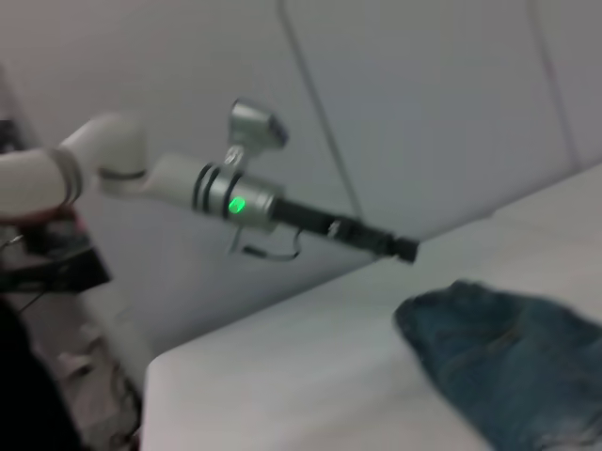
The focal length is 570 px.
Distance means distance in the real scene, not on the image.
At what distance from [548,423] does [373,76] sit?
0.55 m

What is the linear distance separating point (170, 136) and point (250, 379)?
0.35 metres

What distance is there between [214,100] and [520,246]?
0.46 m

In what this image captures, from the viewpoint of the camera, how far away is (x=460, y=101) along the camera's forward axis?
2.856ft

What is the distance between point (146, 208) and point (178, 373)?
0.24 meters

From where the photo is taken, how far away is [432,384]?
53.9 cm

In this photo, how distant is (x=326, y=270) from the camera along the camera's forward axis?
908 mm

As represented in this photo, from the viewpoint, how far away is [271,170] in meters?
0.84

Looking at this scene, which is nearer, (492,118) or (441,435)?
(441,435)

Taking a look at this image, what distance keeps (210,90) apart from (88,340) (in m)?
2.67

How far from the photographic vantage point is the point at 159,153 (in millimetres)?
801

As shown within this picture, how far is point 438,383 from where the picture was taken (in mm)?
519

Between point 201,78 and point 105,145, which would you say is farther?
point 201,78

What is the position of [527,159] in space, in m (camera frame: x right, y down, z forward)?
(0.354, -0.109, 0.925)

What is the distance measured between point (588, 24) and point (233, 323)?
0.72 meters

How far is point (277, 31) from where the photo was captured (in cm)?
79.1

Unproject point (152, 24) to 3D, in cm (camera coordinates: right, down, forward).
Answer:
(-20.4, -26.8, 76.0)

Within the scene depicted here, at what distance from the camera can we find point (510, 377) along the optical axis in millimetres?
498

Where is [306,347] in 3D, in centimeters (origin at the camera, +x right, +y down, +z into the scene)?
(-0.1, 15.1, 71.2)

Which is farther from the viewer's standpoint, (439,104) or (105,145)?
(439,104)

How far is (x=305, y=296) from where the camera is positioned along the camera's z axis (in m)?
0.88
